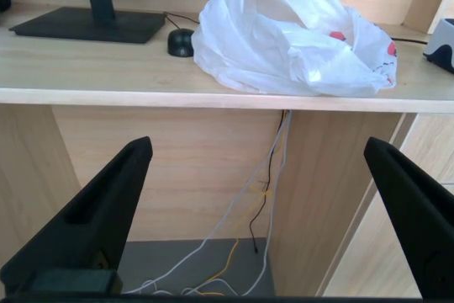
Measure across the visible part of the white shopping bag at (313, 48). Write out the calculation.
True span ~ 29.2 cm
Opposite edges: (194, 48), (394, 48)
Span in pixels = 394 - 194 = 200 px
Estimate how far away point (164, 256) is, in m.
1.089
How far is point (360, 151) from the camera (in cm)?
48.4
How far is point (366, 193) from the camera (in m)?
0.471
